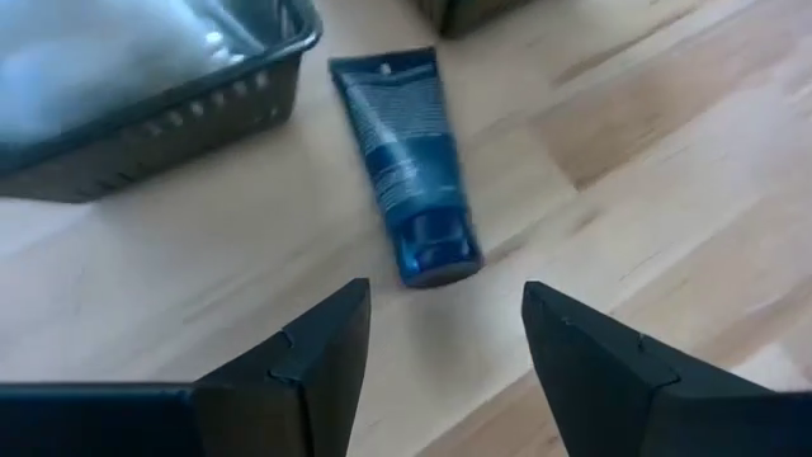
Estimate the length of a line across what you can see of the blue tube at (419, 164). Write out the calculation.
True size ~ 3.2 cm
Edges: (370, 176), (455, 156)
Size in pixels = sqrt((455 - 370)**2 + (176 - 156)**2) = 87 px
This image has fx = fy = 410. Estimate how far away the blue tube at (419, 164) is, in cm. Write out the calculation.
Distance from the camera = focal length * true size / size in pixels = 410 * 3.2 / 87 = 15.1 cm
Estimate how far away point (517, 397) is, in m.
0.148
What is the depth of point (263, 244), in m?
0.153
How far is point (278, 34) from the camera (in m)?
0.123
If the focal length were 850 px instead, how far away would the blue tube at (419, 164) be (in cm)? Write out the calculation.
Distance from the camera = focal length * true size / size in pixels = 850 * 3.2 / 87 = 31.3 cm
